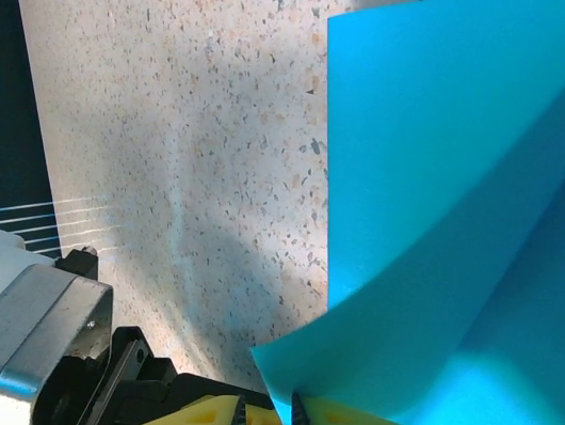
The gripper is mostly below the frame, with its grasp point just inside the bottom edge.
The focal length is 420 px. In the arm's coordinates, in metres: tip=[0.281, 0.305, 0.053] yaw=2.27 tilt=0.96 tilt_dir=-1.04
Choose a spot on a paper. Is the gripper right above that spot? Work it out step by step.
Paper: at (466, 104)
Going straight down, the gripper lands at: (284, 408)
Error right in the image ≈ 0.008 m
Error up in the image ≈ 0.066 m
Image right, in the arm's axes = (cos(yaw), sin(yaw)) = (cos(2.27), sin(2.27)) = (-0.644, 0.765)
Image up, in the arm's axes = (-sin(yaw), cos(yaw)) = (-0.765, -0.644)
Move = error right × image right + error up × image up = 0.008 × (-0.644, 0.765) + 0.066 × (-0.765, -0.644) = (-0.056, -0.036) m
Target = tip + move = (0.281, 0.305) + (-0.056, -0.036) = (0.225, 0.269) m
Distance to move = √((-0.056)² + (-0.036)²) = 0.067 m
Lined up (within 0.02 m)? 0.067 ≥ 0.02, so no
